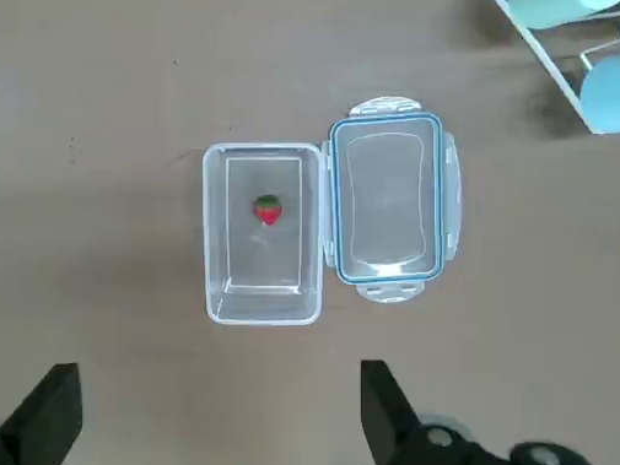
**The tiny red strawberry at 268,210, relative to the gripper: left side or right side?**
Right.

